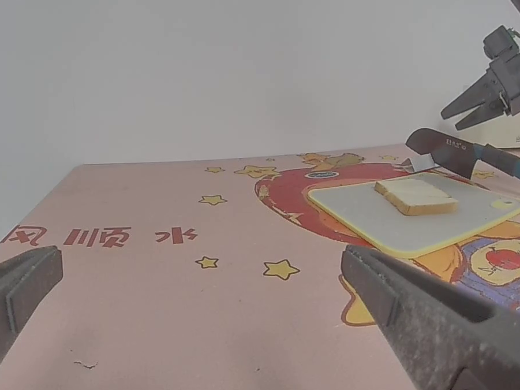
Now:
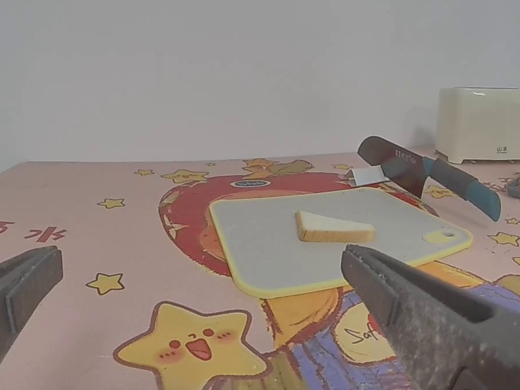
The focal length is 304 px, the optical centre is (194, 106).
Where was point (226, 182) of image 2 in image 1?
[300, 175]
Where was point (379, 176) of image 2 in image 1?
[430, 163]
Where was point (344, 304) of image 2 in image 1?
[465, 253]
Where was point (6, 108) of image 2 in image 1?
[59, 109]
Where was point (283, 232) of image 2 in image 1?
[387, 210]
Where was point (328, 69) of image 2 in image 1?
[367, 69]
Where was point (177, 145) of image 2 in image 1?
[236, 143]
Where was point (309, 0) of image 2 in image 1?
[349, 4]
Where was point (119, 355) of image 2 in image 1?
[347, 321]
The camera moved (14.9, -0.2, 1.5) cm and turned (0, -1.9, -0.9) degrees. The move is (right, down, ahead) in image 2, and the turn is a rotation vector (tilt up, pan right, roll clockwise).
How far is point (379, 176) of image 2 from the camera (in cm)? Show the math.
Match in image 1: (430, 163)
Lens distortion: too large to triangulate
Depth by eye ≈ 44.2 cm
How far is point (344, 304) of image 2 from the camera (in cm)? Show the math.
Match in image 1: (465, 253)
Lens distortion: too large to triangulate
Depth by eye ≈ 18.2 cm
